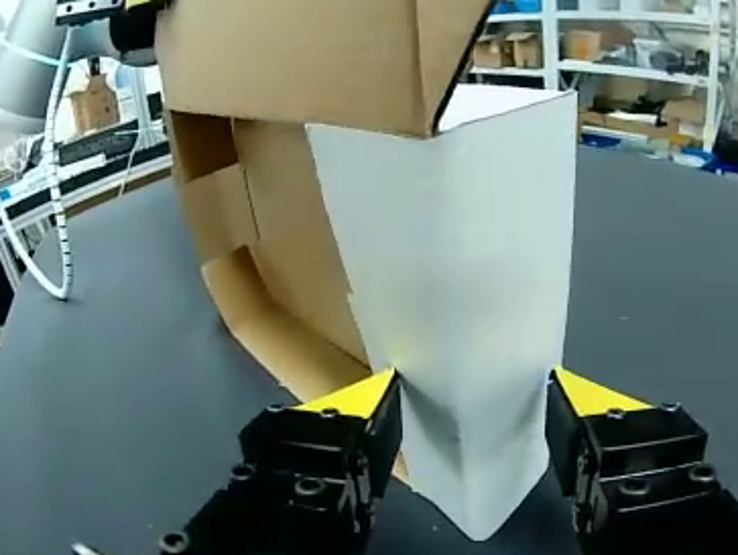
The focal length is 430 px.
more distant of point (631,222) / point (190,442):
Point (631,222)
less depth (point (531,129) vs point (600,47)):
Point (531,129)
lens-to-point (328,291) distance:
210 mm
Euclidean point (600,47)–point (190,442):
2921 mm
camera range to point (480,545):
123 mm
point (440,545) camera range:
127 mm
